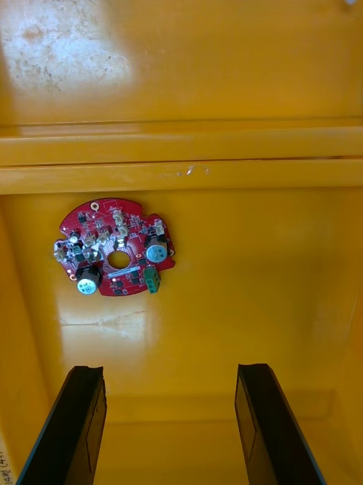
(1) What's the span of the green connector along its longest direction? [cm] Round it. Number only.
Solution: 2
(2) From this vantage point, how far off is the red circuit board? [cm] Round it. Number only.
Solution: 22
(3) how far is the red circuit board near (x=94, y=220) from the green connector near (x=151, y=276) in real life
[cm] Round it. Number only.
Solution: 6
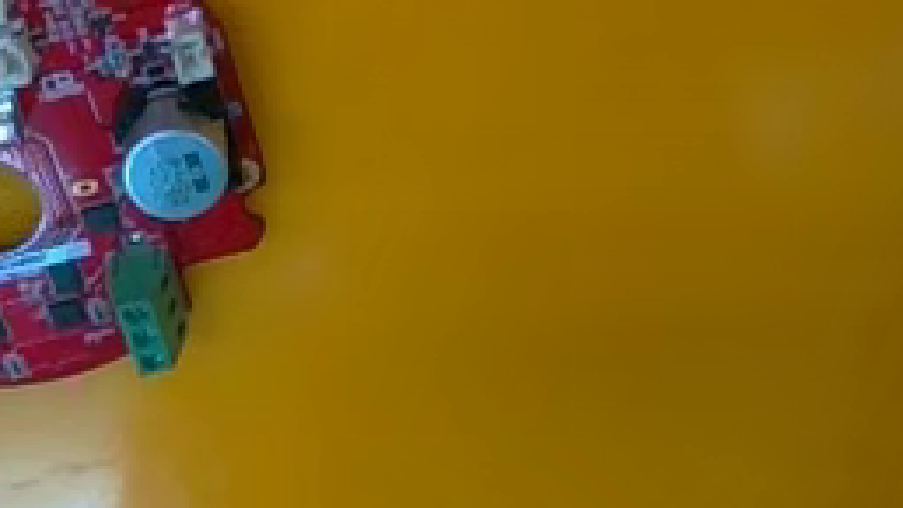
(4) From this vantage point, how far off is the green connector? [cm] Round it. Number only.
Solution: 22
